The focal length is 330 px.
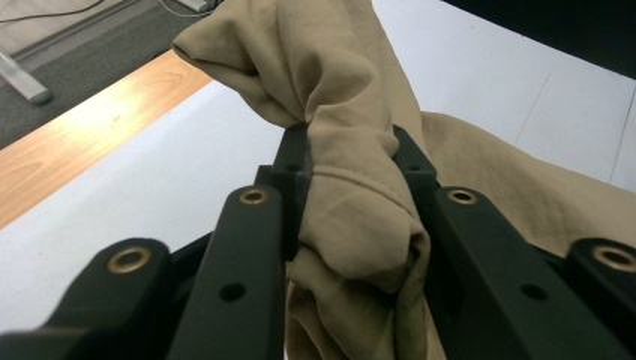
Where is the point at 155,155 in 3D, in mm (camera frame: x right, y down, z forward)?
(-148, -22, 297)

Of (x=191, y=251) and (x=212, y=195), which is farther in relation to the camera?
(x=212, y=195)

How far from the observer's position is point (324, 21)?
0.107 metres

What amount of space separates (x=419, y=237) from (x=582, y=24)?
1.793 feet

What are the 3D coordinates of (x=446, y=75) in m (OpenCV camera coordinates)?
(0.155, -0.124, 0.387)

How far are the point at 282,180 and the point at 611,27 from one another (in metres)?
0.561

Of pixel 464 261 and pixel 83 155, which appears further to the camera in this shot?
pixel 83 155

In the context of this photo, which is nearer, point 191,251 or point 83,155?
point 191,251

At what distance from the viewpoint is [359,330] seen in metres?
0.074

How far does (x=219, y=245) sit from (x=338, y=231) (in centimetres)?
2.6

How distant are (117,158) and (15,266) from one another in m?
0.108

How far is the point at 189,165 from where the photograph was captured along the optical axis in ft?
0.963

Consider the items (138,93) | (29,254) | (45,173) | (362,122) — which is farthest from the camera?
(138,93)

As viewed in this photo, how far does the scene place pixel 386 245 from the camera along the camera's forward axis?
70mm

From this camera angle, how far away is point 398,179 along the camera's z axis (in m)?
0.081

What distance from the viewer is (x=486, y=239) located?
0.210 ft

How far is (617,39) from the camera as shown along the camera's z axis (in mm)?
429

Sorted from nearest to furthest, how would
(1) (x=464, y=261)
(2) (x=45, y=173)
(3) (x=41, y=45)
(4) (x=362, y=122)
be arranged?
(1) (x=464, y=261) → (4) (x=362, y=122) → (2) (x=45, y=173) → (3) (x=41, y=45)

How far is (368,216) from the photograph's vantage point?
0.073m

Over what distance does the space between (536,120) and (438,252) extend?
1.192 feet

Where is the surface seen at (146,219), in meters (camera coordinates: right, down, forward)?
(-0.138, 0.033, 0.263)

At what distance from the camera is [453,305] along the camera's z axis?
0.066m

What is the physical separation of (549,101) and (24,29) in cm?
189.6
